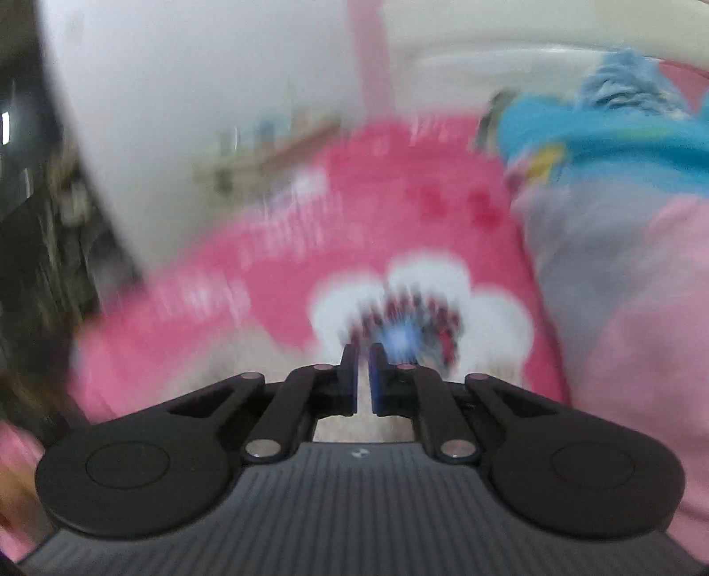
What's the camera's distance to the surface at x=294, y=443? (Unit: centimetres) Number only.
6.1
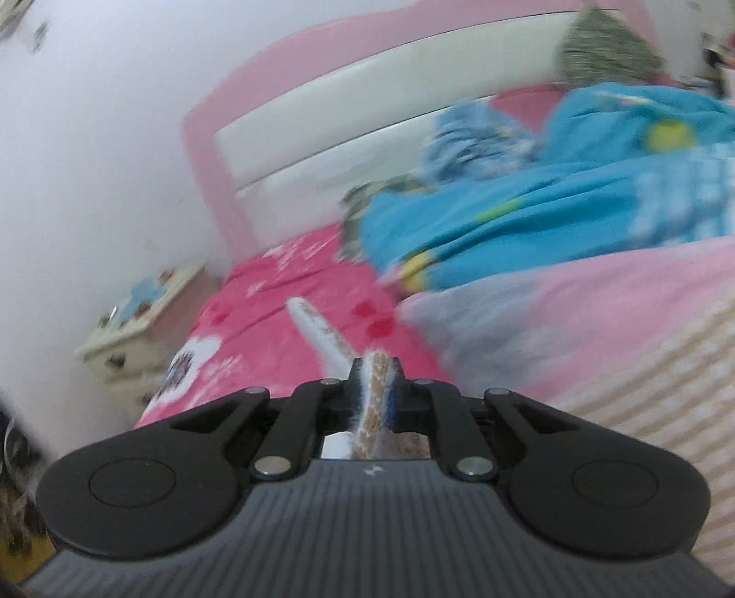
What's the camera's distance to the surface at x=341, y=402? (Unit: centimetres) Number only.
9.4
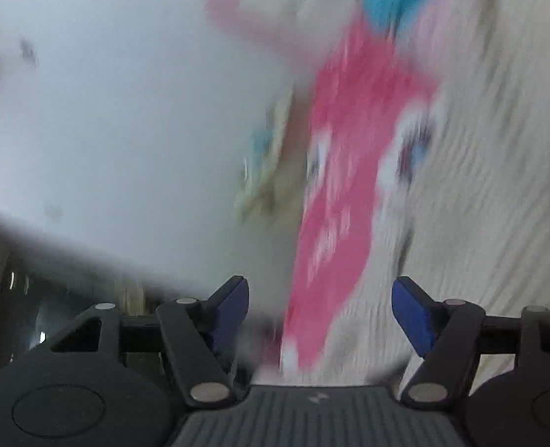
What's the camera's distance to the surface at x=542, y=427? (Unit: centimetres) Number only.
4.1
